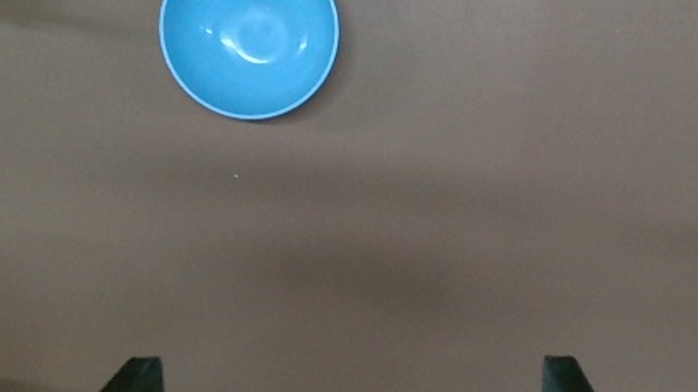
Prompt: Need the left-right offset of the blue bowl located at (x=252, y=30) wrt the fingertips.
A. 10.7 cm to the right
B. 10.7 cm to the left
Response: B

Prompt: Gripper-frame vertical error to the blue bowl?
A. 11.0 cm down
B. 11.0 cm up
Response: B

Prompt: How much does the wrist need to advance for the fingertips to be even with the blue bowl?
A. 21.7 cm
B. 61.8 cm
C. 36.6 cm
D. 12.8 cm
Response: C

